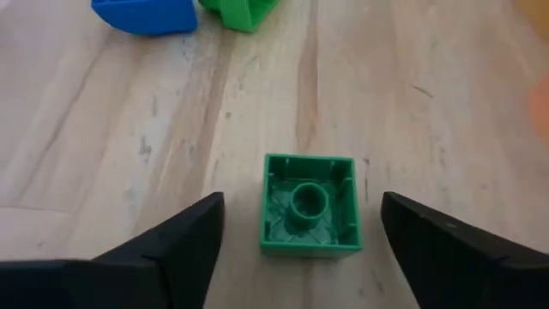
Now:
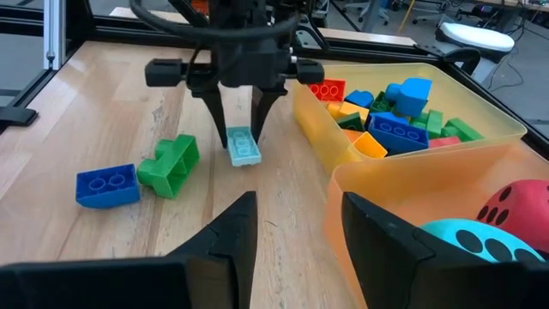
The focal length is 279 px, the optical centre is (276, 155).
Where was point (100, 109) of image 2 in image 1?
out of view
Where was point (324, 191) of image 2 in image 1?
[523, 50]
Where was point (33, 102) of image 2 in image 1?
out of view
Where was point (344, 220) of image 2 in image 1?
on the gripper
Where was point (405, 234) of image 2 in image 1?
on the gripper
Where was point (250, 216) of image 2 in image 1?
on the gripper
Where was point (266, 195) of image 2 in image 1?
[411, 45]
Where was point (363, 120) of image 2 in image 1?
out of view
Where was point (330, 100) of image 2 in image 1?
out of view
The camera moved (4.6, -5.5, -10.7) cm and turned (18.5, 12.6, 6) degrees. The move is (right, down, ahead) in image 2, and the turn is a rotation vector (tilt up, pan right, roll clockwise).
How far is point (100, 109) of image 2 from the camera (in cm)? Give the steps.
In image 1: out of view, so can't triangulate
Depth by eye ≈ 35.4 cm
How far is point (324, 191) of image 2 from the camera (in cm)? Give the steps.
In image 1: (523, 50)
Lens distortion: small
With the camera's turn undone = (523, 50) rotated by (-18.5, -12.6, -6) degrees = (413, 135)
Disparity in x = 413 - 324 = 89 px
Pixels from centre = 413 - 276 = 137 px
Depth = (focal length × move right - pixels from centre × move ahead) / disparity = (279 × 4.6 - 137 × (-10.7)) / 89 = (1283.4 - (-1465.9)) / 89 = 2749.3 / 89 = 30.9 cm
